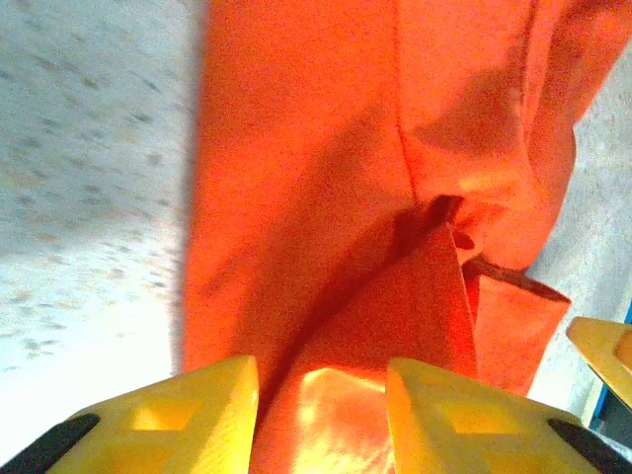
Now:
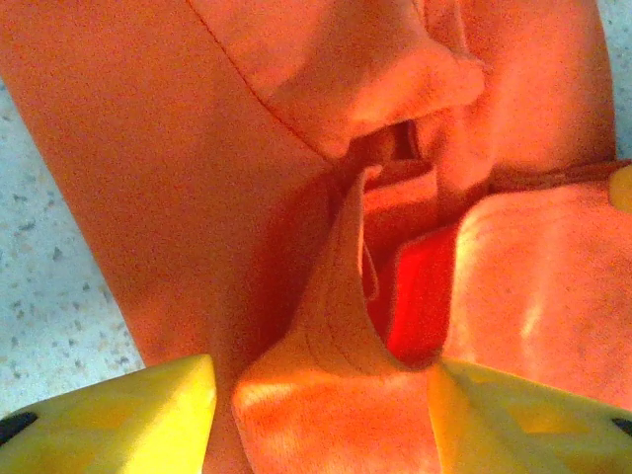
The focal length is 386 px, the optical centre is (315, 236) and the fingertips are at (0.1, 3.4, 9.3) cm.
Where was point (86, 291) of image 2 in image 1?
[160, 206]
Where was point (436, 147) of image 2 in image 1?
[466, 223]
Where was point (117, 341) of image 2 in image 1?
[162, 264]
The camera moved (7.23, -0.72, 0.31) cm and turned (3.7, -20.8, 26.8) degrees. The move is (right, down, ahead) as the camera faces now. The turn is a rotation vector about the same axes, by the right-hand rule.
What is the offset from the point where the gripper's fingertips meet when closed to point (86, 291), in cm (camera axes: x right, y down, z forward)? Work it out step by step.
In image 1: (160, 206)
Lens distortion: small
Without the rotation = (160, 206) rotated by (-3.7, 20.8, -26.8) degrees = (311, 268)
Parallax in x = 311 − 86 = 225 px
Pixels from centre = 311 − 315 = -4 px
Depth = (focal length × move right − pixels from centre × move ahead) / parallax = (386 × 7.23 − (-4) × 0.31) / 225 = (2790.78 − (-1.24)) / 225 = 2792.02 / 225 = 12.4 cm
Right of the camera = (x − centre x) × depth / focal length = (86 − 315) × 12.4 / 386 = -7.4 cm
Down from the camera = (y − centre y) × depth / focal length = (291 − 236) × 12.4 / 386 = 1.8 cm
From the fingertips = (right, down, depth) − fingertips = (-7.4, 1.8, 12.4) − (0.1, 3.4, 9.3) = (-7.5, -1.6, 3.1) cm
Between the fingers? no
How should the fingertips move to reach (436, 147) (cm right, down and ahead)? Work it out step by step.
In image 1: (466, 223)
Lens distortion: small
Without the rotation = (466, 223) rotated by (-3.7, 20.8, -26.8) degrees = (632, 127)
Parallax in x = 632 − 436 = 196 px
Pixels from centre = 632 − 315 = 317 px
Depth = (focal length × move right − pixels from centre × move ahead) / parallax = (386 × 7.23 − 317 × 0.31) / 196 = (2790.78 − 98.27) / 196 = 2692.51 / 196 = 13.7 cm
Right of the camera = (x − centre x) × depth / focal length = (436 − 315) × 13.7 / 386 = 4.3 cm
Down from the camera = (y − centre y) × depth / focal length = (147 − 236) × 13.7 / 386 = -3.2 cm
From the fingertips = (right, down, depth) − fingertips = (4.3, -3.2, 13.7) − (0.1, 3.4, 9.3) = (4.2, -6.6, 4.4) cm
Between the fingers? no
